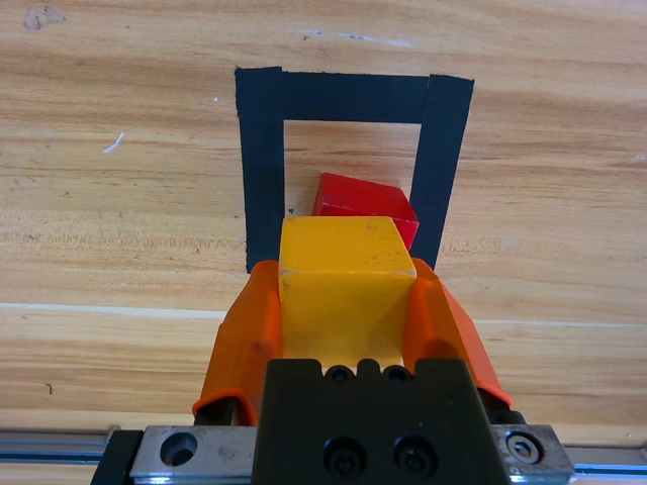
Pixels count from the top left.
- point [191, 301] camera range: 0.227 m
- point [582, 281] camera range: 0.220 m
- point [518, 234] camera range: 0.206 m
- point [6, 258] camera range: 0.213 m
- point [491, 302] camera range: 0.227 m
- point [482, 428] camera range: 0.068 m
